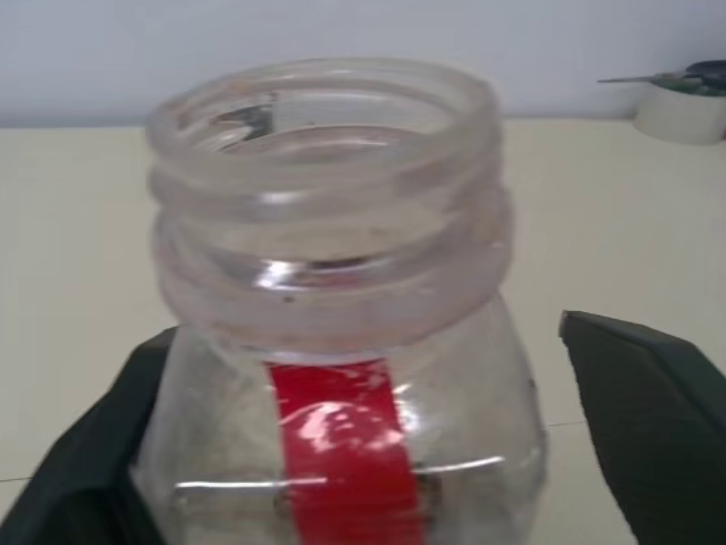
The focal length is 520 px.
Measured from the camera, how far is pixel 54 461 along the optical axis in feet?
0.207

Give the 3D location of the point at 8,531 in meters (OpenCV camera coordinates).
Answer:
(-0.040, 0.029, 0.058)

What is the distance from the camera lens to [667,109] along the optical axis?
0.539 m

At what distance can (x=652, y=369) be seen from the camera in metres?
0.073

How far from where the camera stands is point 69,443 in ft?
0.212

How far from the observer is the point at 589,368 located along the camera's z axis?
90 millimetres

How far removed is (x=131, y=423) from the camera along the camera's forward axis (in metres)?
0.066

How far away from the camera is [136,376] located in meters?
0.073

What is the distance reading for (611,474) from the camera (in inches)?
3.34

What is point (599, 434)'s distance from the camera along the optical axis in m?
0.088
